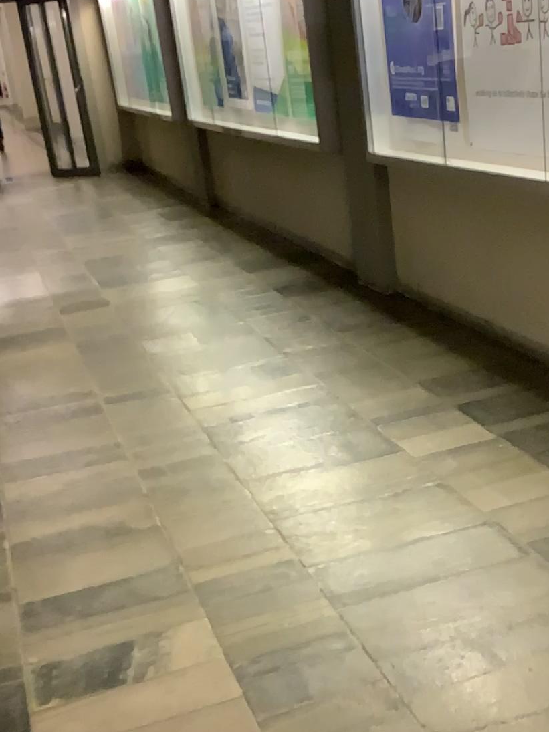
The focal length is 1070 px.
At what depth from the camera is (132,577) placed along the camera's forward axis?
3.02m

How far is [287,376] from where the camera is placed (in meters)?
4.67

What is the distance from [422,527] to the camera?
3057 mm

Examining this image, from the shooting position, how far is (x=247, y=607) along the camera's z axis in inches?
108

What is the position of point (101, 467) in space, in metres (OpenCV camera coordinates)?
(-0.62, 0.37, 3.90)

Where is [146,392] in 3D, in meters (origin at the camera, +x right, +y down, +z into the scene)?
(-0.55, 0.12, 4.70)

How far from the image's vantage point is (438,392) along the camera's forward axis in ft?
13.9

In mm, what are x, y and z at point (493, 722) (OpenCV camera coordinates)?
(448, 734, 2120)

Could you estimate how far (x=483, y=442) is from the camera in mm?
3655

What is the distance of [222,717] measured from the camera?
90.1 inches

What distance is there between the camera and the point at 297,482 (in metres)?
3.51

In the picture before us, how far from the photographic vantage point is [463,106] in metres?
4.62
